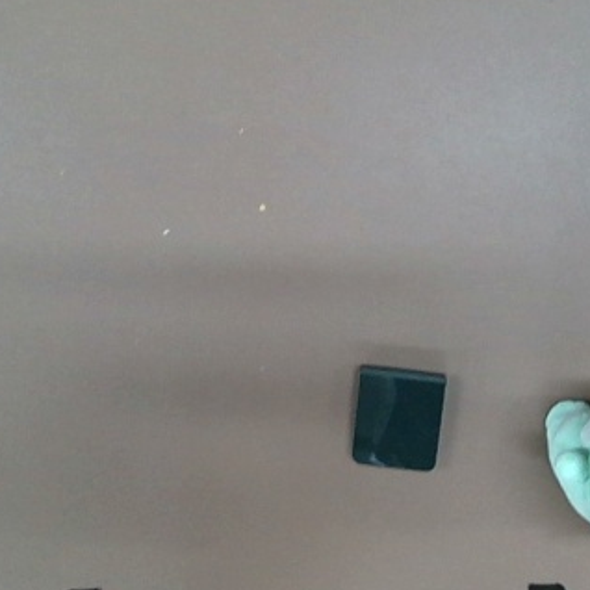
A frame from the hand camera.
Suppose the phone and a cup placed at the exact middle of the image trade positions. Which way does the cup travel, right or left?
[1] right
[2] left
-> 1
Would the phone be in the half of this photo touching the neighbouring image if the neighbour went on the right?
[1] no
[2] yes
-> 2
